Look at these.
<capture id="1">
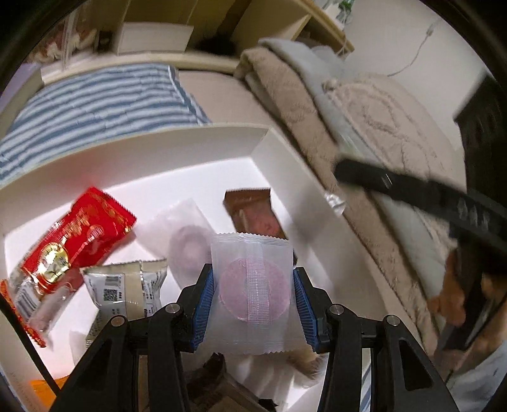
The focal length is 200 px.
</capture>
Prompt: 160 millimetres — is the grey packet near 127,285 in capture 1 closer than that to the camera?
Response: yes

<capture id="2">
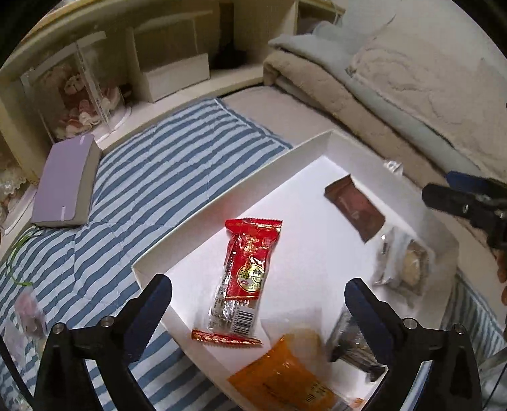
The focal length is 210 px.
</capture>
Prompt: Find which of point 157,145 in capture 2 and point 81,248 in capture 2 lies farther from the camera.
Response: That would be point 157,145 in capture 2.

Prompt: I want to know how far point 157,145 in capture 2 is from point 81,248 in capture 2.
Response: I'd say 187 millimetres.

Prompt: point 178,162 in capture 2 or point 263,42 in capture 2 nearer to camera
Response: Point 178,162 in capture 2, it seems.

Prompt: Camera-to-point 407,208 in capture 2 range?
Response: 225 millimetres or so.

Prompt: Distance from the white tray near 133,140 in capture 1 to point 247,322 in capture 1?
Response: About 130 millimetres, straight-line.

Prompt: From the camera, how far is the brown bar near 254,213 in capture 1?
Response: Estimated at 173 millimetres.

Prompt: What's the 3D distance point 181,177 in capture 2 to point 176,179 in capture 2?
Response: About 6 millimetres apart.

